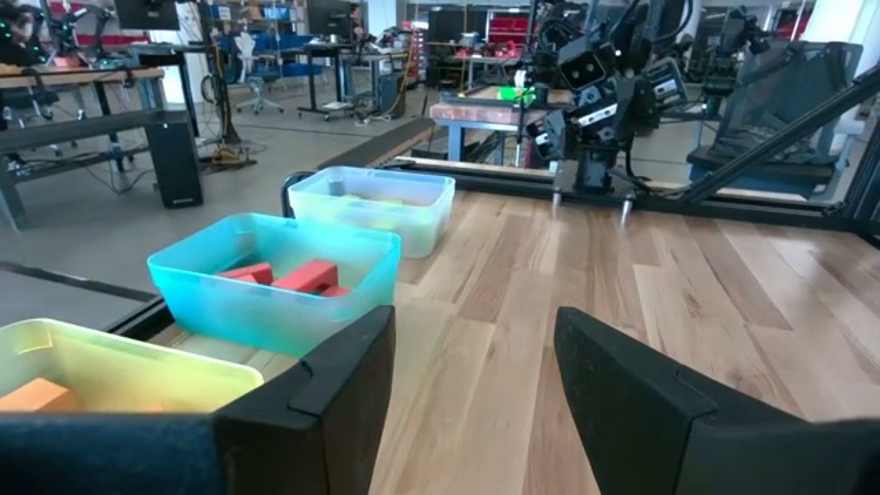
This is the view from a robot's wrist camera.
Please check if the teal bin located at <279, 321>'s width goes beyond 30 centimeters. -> No
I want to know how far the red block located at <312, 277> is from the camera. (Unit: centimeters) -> 41.1 centimeters
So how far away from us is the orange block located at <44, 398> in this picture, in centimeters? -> 26.6 centimeters
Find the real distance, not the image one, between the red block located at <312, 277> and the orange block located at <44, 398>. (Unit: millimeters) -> 199 millimeters
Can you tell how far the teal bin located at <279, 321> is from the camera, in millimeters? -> 337 millimeters
